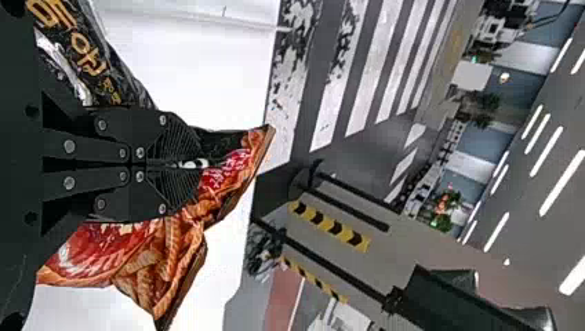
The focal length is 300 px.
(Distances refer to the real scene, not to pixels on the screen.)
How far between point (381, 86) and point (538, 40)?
11.528 meters

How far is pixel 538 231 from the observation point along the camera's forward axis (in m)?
4.982

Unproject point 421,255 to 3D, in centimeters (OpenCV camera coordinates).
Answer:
(108.3, 77.3, 250.3)

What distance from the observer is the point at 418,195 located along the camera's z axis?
30.338 feet

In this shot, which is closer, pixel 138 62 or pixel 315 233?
pixel 138 62

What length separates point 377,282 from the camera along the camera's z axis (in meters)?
2.505

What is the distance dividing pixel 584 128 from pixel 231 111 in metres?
7.139

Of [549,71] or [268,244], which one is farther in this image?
[549,71]

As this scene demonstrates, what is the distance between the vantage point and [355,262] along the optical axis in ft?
8.505

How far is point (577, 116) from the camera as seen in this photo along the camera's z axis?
5942 millimetres

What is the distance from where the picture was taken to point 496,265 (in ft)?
8.446

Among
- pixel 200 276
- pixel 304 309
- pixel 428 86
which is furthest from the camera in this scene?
pixel 428 86

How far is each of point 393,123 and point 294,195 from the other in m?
2.874

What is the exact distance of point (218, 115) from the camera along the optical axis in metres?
0.556

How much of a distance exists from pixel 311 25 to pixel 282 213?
5.275 feet

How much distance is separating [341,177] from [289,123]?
1.739 m

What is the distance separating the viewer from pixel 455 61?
21.741ft

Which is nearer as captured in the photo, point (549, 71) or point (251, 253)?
point (251, 253)

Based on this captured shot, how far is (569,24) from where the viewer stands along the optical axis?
34.445 feet

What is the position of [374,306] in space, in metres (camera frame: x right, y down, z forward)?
(0.701, 1.225, 2.548)

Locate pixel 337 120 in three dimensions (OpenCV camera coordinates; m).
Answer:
(0.440, -0.429, 2.951)

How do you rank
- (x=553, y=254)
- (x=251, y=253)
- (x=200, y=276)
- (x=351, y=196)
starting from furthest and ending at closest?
(x=553, y=254)
(x=351, y=196)
(x=251, y=253)
(x=200, y=276)

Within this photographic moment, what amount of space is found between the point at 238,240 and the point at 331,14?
6.179 feet
